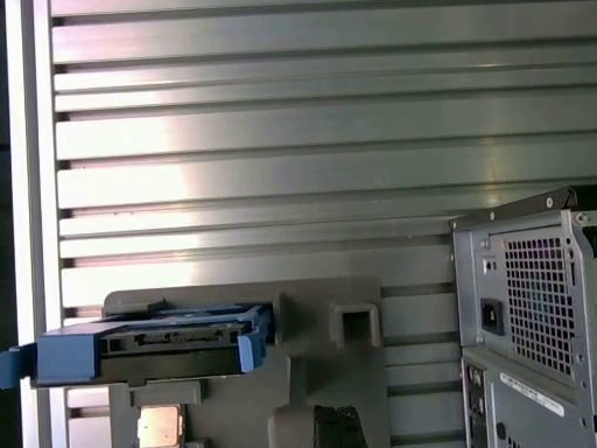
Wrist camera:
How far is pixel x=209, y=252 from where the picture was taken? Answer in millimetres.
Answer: The camera is 371 mm from pixel x=209, y=252.
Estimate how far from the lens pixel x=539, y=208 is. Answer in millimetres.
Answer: The camera is 231 mm from pixel x=539, y=208.
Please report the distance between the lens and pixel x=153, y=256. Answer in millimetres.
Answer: I'd say 371 mm.
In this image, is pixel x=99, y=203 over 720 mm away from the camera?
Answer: No.
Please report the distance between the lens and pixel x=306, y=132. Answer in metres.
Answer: The camera is 0.379 m from pixel x=306, y=132.
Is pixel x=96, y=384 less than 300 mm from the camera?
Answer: Yes.
